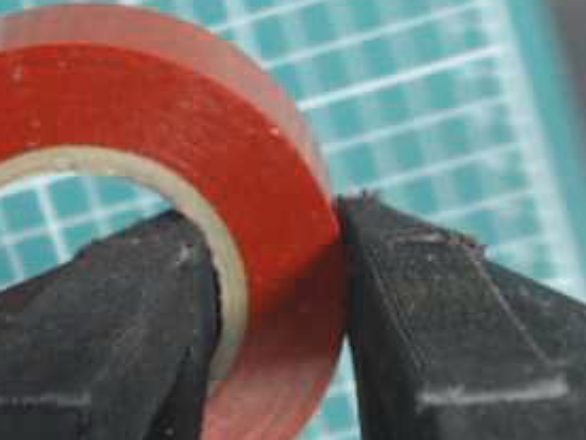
(1) distance camera the spot at pixel 257,179
Solution: Looks like 5.8 in.
(2) From where this photo was taken, how far away is the vinyl tape at 75,134?
Solution: Roughly 5.7 in.
(3) What's the camera's distance to the spot at pixel 268,215?
Solution: The spot at pixel 268,215 sits about 5.8 in away.
(4) Where along the depth axis is the spot at pixel 402,196, counting from the camera?
Solution: Around 11.7 in.
(5) need distance the spot at pixel 255,171 to the vinyl tape at 75,134
Solution: My estimate is 0.8 in.
(6) I'd like to know the distance between the spot at pixel 402,196 and the spot at pixel 427,37.
Solution: Somewhere around 1.4 in.
(7) Kindly provide the distance between the spot at pixel 582,147 and the spot at pixel 268,215.
Solution: ~6.4 in
(8) Compute the depth of the spot at pixel 427,37 in camera coordinates.
Solution: I'd say 11.4 in.
